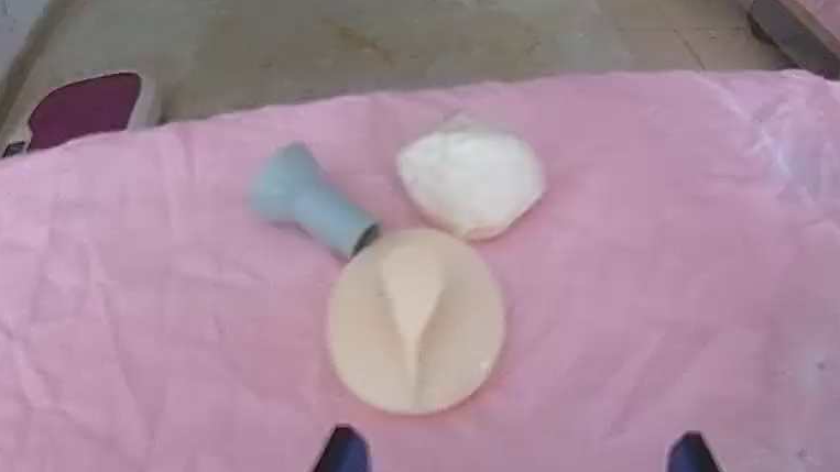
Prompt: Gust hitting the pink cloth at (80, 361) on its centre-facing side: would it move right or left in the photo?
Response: Left

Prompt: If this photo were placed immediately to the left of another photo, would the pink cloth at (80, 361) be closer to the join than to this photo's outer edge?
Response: No

